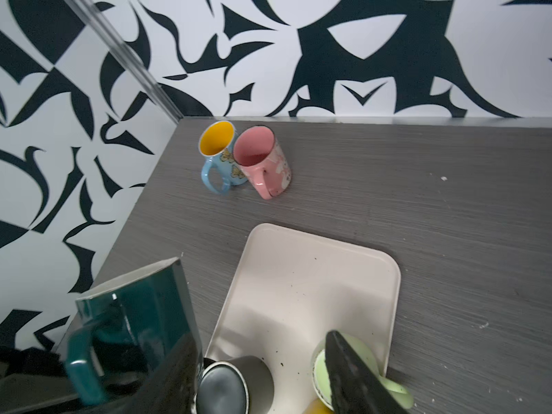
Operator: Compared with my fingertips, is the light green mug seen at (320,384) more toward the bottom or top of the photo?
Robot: The light green mug seen at (320,384) is nearer the bottom of the photo than the fingertips.
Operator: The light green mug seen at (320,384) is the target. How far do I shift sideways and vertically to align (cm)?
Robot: Go 6.8cm right and 18.9cm down.
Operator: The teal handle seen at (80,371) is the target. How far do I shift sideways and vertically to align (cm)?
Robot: Go 10.4cm left and 5.4cm down.
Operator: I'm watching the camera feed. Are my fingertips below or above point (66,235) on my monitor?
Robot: In the image, the fingertips are below point (66,235).
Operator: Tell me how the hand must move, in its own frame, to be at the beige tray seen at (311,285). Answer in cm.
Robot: Move 9.1cm right, 20.2cm down and 23.9cm forward.
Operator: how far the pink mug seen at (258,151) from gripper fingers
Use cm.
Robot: 40.3cm from the fingertips.
